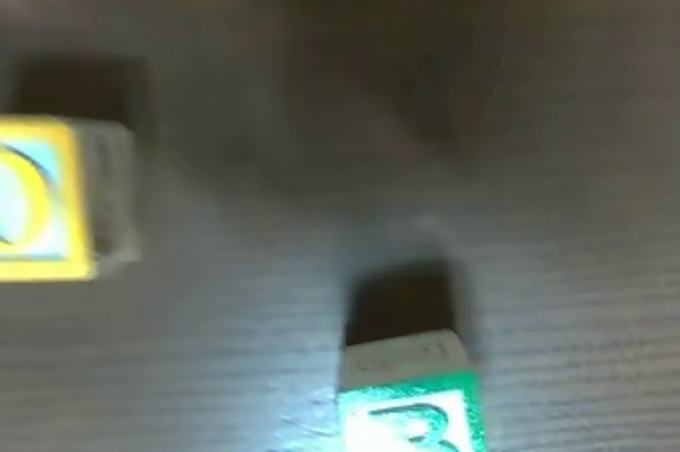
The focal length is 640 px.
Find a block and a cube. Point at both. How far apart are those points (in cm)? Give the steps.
Block: at (22, 179), depth ≈ 11.4 cm
Cube: at (411, 411), depth ≈ 12.9 cm
Difference in the image plane ≈ 8.3 cm
Depth difference = 12.9 - 11.4 = 1.5 cm
Total distance = sqrt(difference in the image plane^2 + depth difference^2) = sqrt(8.3^2 + 1.5^2) = 8.4 cm
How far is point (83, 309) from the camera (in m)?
0.151
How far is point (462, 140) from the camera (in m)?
0.148
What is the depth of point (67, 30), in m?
0.137
